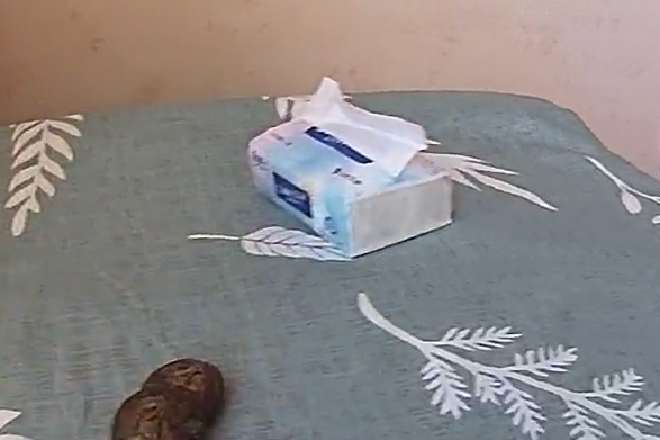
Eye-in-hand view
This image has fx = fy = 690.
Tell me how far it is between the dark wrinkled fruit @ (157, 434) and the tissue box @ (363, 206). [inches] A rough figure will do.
approx. 8 in
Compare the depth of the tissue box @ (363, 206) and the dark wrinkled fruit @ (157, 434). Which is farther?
the tissue box
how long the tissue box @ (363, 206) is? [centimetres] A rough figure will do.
approx. 15 cm
